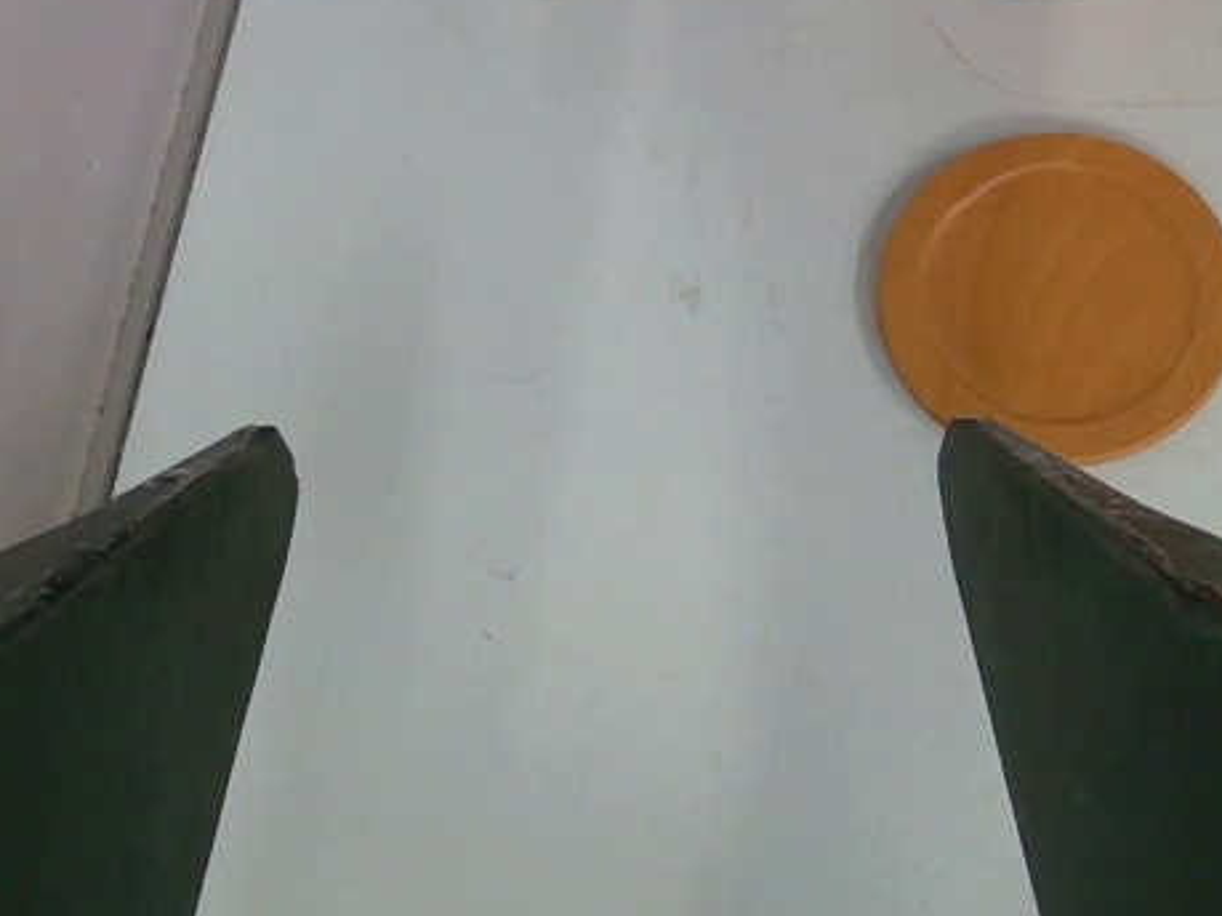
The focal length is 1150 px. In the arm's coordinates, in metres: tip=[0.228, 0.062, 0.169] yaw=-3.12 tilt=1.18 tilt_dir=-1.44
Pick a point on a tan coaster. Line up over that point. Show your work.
Tan coaster: at (1058, 256)
Where the gripper would land: (771, 555)
Gap right in the picture ≈ 0.079 m
Gap up in the picture ≈ 0.074 m
Picture right, in the arm's axes = (cos(yaw), sin(yaw)) = (cos(-3.12), sin(-3.12)) = (-1.000, -0.022)
Picture up, in the arm's axes = (-sin(yaw), cos(yaw)) = (0.022, -1.000)
Move = gap right × picture right + gap up × picture up = 0.079 × (-1.000, -0.022) + 0.074 × (0.022, -1.000) = (-0.077, -0.076) m
New position = tip + move = (0.228, 0.062) + (-0.077, -0.076) = (0.151, -0.014) m
Distance to move = √((-0.077)² + (-0.076)²) = 0.108 m
Lined up already (within 0.02 m)? 0.108 ≥ 0.02, so no
